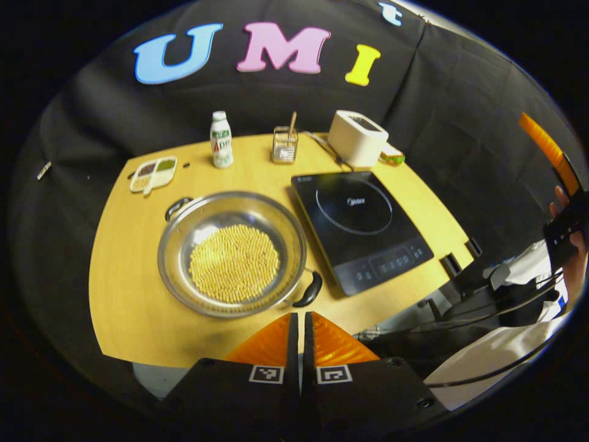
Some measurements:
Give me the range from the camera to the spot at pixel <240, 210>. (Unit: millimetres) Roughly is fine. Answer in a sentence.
The z-distance from the camera to the spot at pixel <240, 210> is 403 mm.
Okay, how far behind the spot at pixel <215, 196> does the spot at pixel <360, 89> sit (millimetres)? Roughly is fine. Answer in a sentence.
Seen from the camera, the spot at pixel <360, 89> lies further off than the spot at pixel <215, 196> by about 374 mm.
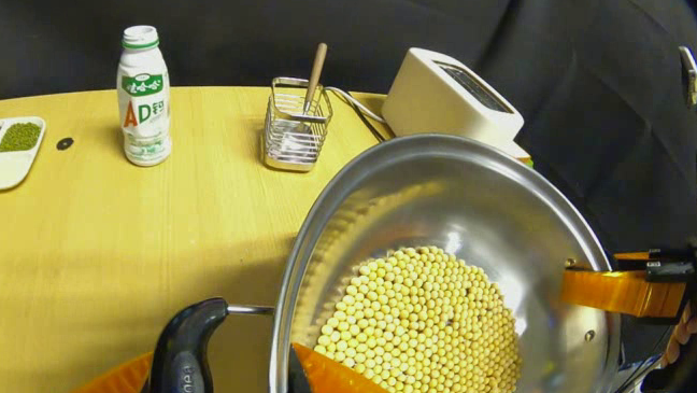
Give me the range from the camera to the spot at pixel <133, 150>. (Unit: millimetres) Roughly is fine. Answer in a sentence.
The z-distance from the camera to the spot at pixel <133, 150> is 363 mm.
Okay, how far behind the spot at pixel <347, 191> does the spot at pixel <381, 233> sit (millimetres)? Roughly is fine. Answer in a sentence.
Seen from the camera, the spot at pixel <381, 233> lies further off than the spot at pixel <347, 191> by about 58 mm.
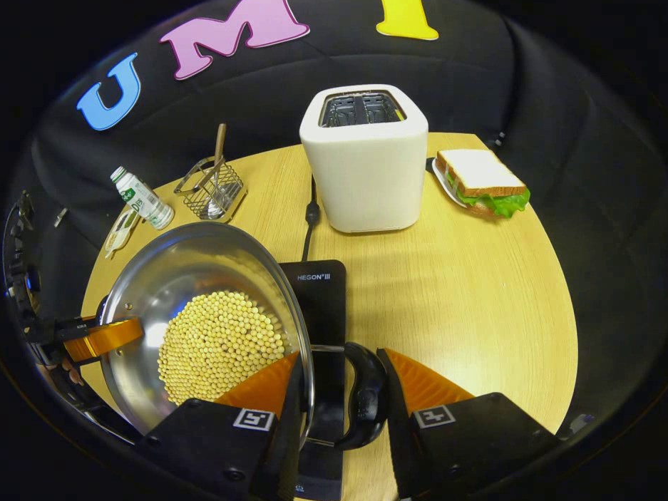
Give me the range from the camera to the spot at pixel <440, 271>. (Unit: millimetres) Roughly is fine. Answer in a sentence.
The z-distance from the camera to the spot at pixel <440, 271> is 253 mm.
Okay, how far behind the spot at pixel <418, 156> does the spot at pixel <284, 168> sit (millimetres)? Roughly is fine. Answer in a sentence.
Seen from the camera, the spot at pixel <284, 168> lies further off than the spot at pixel <418, 156> by about 260 mm.
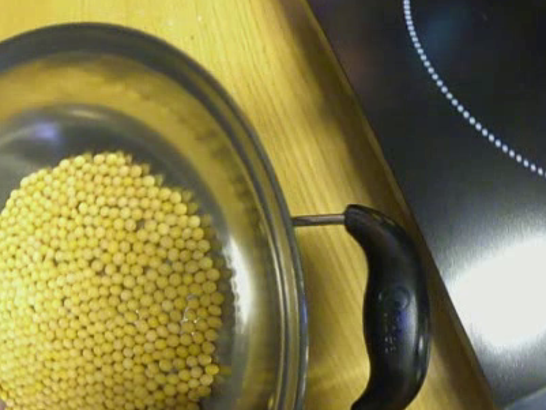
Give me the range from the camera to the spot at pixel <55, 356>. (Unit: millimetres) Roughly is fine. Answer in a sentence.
The z-distance from the camera to the spot at pixel <55, 356> is 213 mm.
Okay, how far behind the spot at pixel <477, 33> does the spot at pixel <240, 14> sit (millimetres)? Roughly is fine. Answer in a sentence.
Seen from the camera, the spot at pixel <240, 14> lies further off than the spot at pixel <477, 33> by about 92 mm.
